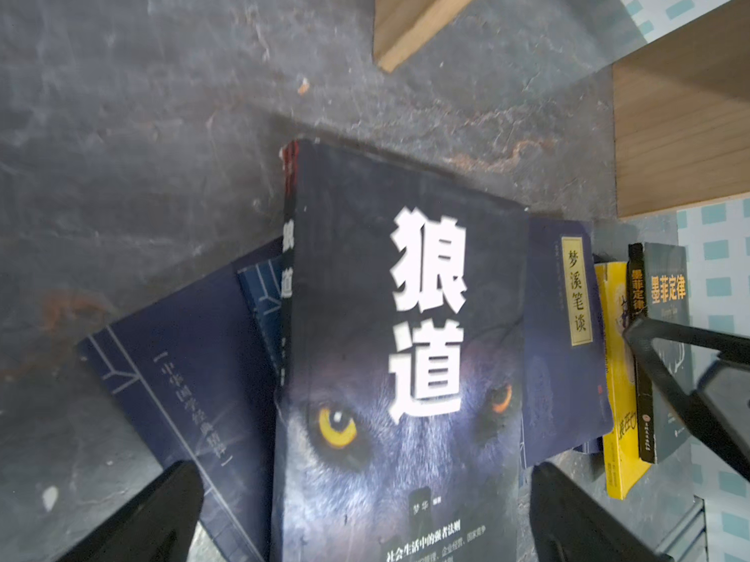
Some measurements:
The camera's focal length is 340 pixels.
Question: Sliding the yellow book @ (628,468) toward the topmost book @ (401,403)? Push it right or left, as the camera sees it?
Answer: Left.

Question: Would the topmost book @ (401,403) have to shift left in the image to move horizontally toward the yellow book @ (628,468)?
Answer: No.

